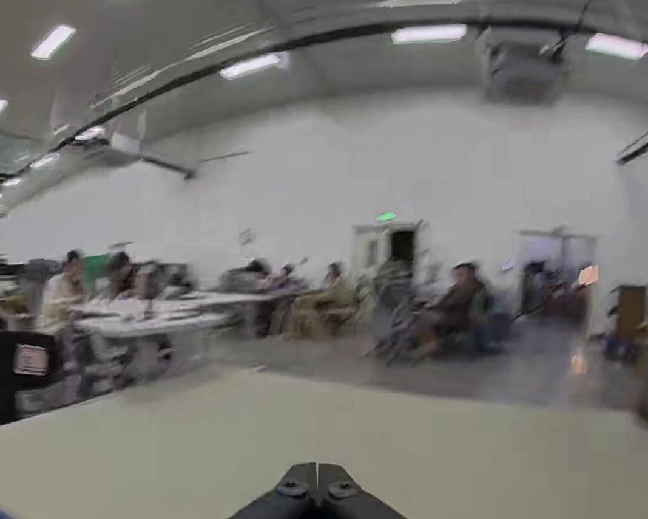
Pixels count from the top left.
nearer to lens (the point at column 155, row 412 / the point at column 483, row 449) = The point at column 483, row 449.
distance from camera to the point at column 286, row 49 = 147.1 in.
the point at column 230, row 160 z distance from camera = 337.2 in.
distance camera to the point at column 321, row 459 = 29.9 in.
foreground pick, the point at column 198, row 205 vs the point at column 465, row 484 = The point at column 465, row 484.
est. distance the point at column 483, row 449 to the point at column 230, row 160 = 347.9 in.
